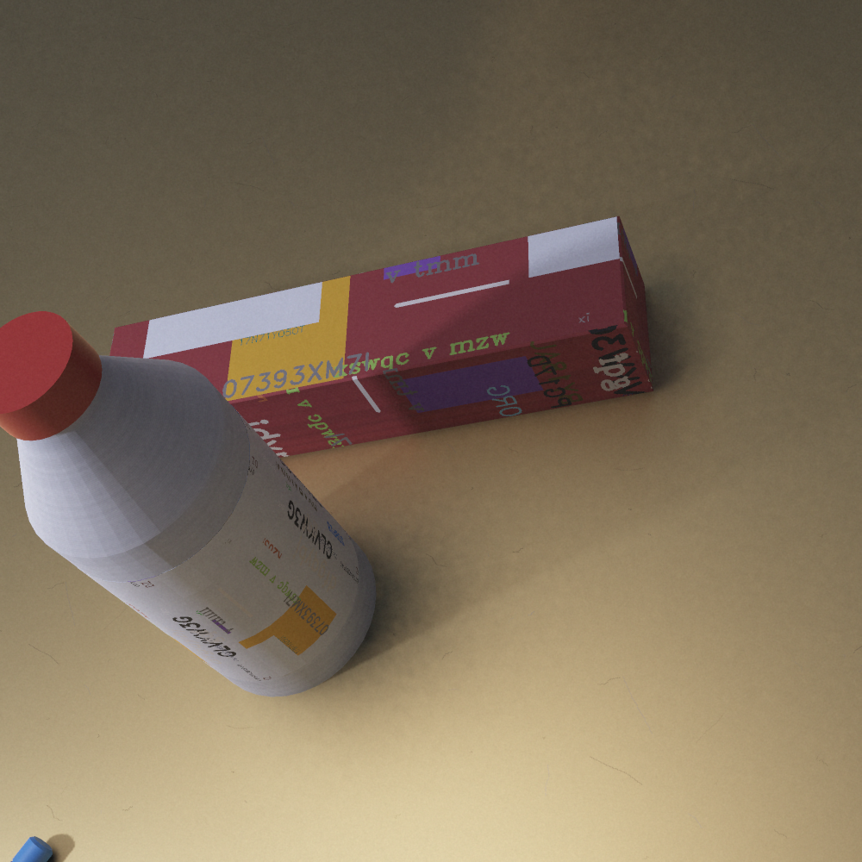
the surface at column 646, row 238 distance to camera	46.7 centimetres.
z offset the box located at column 422, row 341 from the bottle located at column 181, row 509	9.1 centimetres.
camera range to the surface at column 329, row 526	40.6 centimetres.
measured distance the box located at column 422, row 341 to the bottle located at column 181, row 509	12.1 centimetres.
the surface at column 267, row 398 / the surface at column 329, row 526 distance	5.9 centimetres.
dist the surface at column 454, row 334 to the surface at column 285, row 140	18.5 centimetres.
the surface at column 285, row 140 z distance from camera	56.5 centimetres.
distance from camera to the surface at column 821, row 433	40.4 centimetres.
